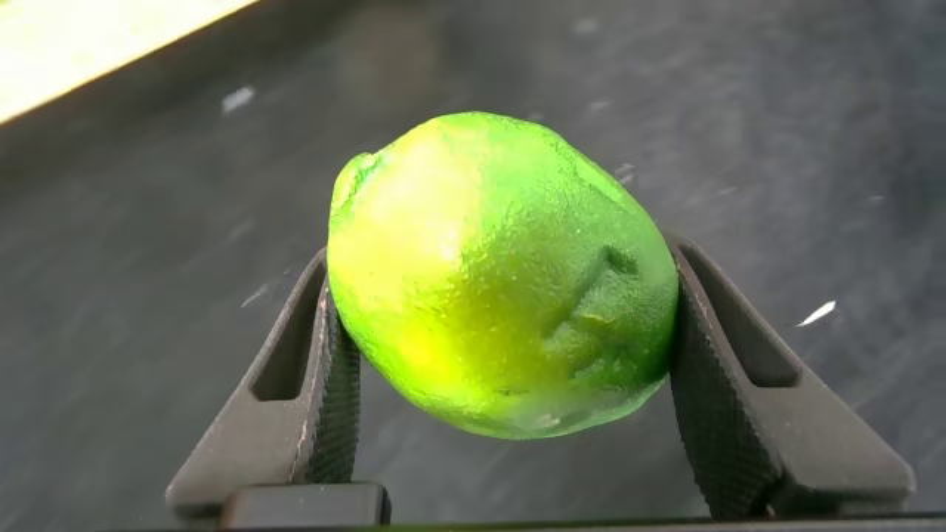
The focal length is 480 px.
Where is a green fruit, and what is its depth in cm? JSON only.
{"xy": [504, 271], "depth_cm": 7.5}
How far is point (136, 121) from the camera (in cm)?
18.4
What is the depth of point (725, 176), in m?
0.250
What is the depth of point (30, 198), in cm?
17.8
